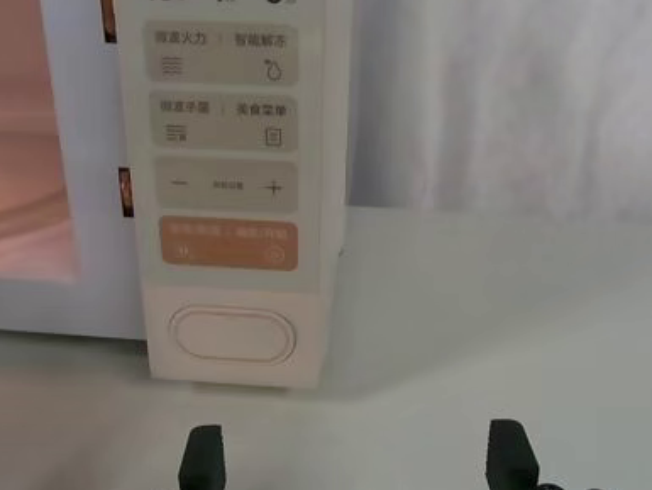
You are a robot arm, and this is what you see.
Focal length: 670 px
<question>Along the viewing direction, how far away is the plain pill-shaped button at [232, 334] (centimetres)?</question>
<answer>30.3</answer>
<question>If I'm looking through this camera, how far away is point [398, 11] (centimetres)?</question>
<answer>55.2</answer>
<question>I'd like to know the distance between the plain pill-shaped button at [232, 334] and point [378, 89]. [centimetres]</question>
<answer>34.2</answer>
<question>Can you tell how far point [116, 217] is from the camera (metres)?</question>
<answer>0.283</answer>
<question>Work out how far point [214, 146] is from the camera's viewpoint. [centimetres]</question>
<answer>26.3</answer>
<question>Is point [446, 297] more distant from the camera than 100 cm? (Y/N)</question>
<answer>N</answer>
